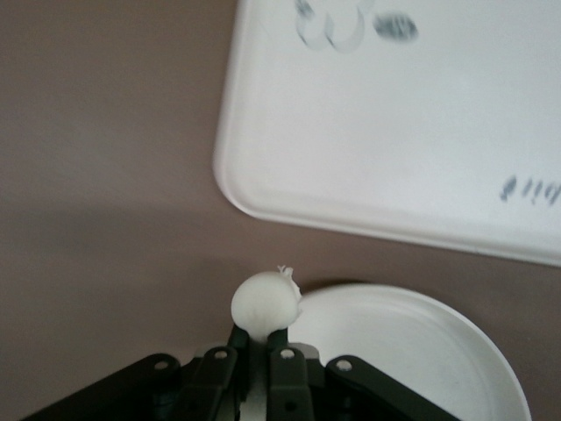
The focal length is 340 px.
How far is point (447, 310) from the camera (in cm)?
20.7
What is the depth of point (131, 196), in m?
0.238
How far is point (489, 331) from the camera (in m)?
0.224
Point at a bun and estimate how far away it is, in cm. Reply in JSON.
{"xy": [266, 303], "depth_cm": 13.2}
